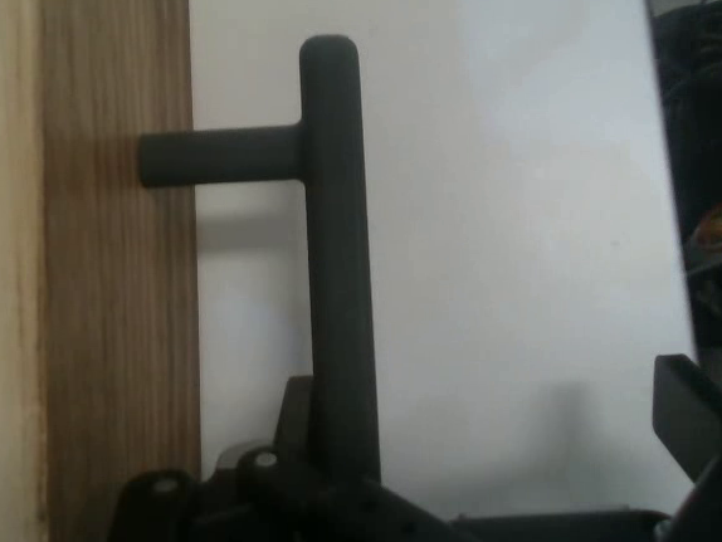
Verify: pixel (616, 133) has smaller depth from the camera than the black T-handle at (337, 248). Nope.
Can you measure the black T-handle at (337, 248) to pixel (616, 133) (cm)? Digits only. 13.4
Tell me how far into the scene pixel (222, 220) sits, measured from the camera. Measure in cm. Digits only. 25.7
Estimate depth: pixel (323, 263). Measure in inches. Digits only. 6.4
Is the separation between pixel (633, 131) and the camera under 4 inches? Nope.
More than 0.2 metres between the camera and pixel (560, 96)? Yep.
